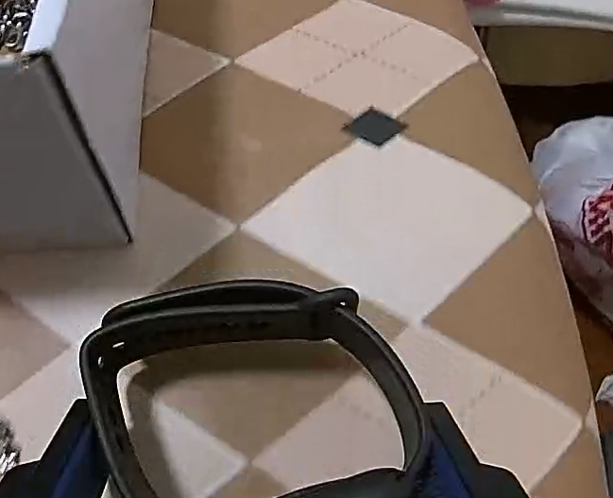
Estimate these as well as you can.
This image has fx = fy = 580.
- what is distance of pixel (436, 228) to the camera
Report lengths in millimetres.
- 154 millimetres
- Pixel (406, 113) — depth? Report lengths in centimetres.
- 17.1 centimetres
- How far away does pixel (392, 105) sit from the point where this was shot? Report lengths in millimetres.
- 172 millimetres
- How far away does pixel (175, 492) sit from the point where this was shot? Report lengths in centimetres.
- 12.2 centimetres
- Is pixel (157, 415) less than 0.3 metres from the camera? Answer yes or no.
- yes
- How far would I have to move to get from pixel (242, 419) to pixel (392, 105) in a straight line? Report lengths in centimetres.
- 10.1 centimetres
